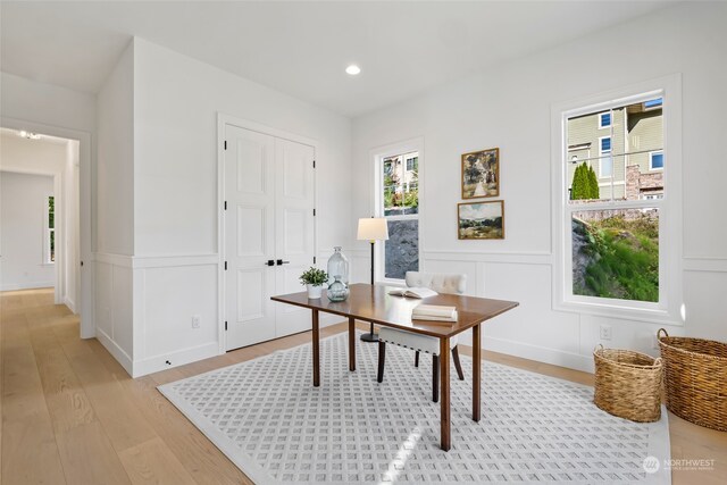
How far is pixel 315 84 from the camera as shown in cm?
367

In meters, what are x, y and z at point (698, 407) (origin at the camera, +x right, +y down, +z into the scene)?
(2.04, 1.00, 2.02)

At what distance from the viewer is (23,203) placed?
704 cm

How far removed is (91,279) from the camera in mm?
3910

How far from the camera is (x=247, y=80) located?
11.6 feet

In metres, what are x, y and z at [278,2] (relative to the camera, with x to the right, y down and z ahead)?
(-0.60, -1.71, 2.36)

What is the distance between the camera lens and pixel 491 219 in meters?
3.34

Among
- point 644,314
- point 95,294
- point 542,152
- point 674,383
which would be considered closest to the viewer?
point 674,383

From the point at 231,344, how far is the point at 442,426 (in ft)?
7.97

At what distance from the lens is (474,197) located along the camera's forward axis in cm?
346

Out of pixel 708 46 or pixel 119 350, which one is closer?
pixel 708 46

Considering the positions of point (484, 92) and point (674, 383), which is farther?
point (484, 92)

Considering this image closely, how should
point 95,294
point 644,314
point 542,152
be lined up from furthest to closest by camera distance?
point 95,294
point 542,152
point 644,314

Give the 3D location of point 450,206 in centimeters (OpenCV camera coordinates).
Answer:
(96, -40, 365)

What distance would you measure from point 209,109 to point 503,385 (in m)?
3.61

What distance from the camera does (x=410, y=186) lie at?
4.15 meters

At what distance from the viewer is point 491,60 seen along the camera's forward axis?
320cm

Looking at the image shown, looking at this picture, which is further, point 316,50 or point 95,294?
point 95,294

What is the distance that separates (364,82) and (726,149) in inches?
119

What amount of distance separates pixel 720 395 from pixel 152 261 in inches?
161

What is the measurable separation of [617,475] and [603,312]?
1473 mm

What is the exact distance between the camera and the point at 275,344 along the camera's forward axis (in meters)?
3.61

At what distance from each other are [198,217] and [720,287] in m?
4.16
